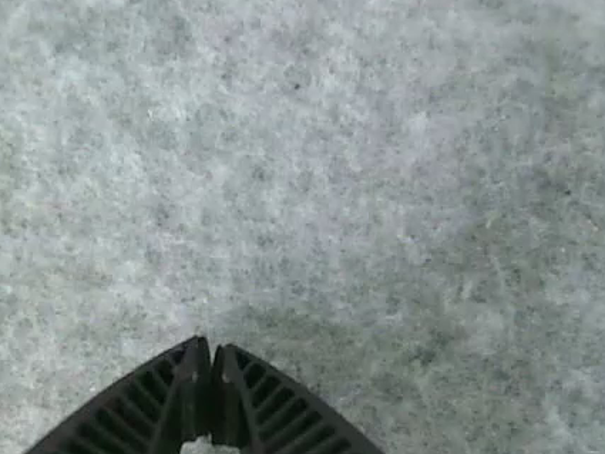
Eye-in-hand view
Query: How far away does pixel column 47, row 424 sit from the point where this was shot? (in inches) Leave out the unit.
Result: 5.0
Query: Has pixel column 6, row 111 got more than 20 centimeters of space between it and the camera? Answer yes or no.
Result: no
